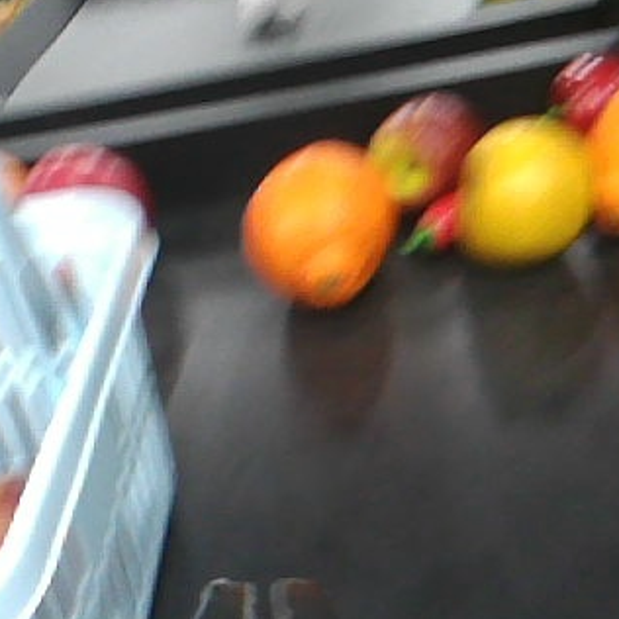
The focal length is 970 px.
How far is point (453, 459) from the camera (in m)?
0.487
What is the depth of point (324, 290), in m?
0.614
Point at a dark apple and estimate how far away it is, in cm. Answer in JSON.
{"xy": [588, 81], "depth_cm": 68.7}
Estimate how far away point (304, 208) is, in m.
0.605
